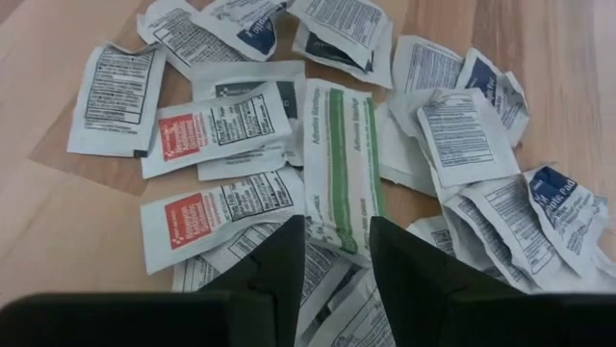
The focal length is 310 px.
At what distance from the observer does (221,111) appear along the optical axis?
13.5 centimetres

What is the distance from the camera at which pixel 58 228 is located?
112mm

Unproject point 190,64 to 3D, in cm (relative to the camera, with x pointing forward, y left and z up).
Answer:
(14.1, 5.4, 5.0)

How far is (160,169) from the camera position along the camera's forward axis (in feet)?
0.40

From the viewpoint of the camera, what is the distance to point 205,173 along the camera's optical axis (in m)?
0.12

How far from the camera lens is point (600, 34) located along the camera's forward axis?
212mm

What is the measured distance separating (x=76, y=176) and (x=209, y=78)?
6.6 cm

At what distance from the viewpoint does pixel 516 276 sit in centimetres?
13.0

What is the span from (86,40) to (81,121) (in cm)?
4.3

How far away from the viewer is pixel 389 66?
0.17 m

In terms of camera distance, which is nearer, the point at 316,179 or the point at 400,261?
the point at 400,261

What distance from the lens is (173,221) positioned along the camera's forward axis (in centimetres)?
11.4

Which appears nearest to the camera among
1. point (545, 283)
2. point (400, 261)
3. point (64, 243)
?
point (400, 261)

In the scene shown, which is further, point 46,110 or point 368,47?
point 368,47

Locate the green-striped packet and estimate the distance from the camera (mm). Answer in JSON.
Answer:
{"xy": [339, 158], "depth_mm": 140}

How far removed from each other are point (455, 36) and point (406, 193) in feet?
0.36

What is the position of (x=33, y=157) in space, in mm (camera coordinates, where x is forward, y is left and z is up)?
(119, 106, 6)

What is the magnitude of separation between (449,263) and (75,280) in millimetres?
120
